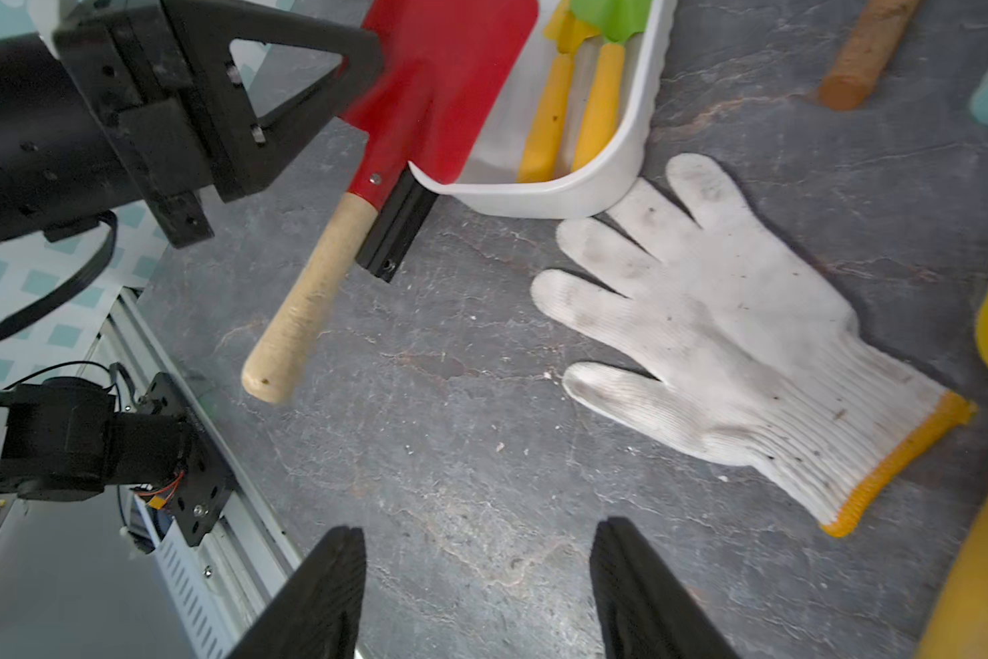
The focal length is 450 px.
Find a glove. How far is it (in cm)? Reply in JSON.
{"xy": [775, 393], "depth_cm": 22.5}
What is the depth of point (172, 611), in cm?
41.6
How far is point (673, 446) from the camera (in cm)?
23.7
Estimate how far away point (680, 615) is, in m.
0.07
